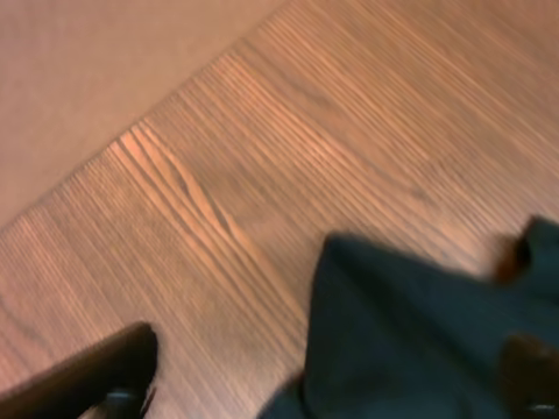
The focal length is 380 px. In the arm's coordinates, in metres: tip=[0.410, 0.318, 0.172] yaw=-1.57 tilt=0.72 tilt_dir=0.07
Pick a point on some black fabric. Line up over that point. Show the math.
Black fabric: at (412, 324)
Going straight down, the gripper lands at: (344, 325)
Gap right in the image ≈ 0.046 m
Gap up in the image ≈ 0.002 m
Image right, in the arm's axes = (cos(yaw), sin(yaw)) = (cos(-1.57), sin(-1.57)) = (0.001, -1.000)
Image up, in the arm's axes = (-sin(yaw), cos(yaw)) = (1.000, 0.001)
Move = gap right · image right + gap up · image up = 0.046 · (0.001, -1.000) + 0.002 · (1.000, 0.001) = (0.002, -0.046) m
New position = tip + move = (0.410, 0.318) + (0.002, -0.046) = (0.412, 0.272) m
Length of the move = √(0.002² + (-0.046)²) = 0.046 m
Lined up to begin with (within 0.02 m)? 0.046 ≥ 0.02, so no
